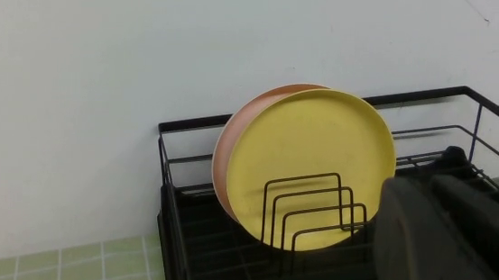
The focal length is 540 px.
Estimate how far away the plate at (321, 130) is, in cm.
59.8
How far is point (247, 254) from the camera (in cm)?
60.5
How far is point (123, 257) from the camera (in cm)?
65.2
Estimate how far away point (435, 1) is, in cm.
67.5
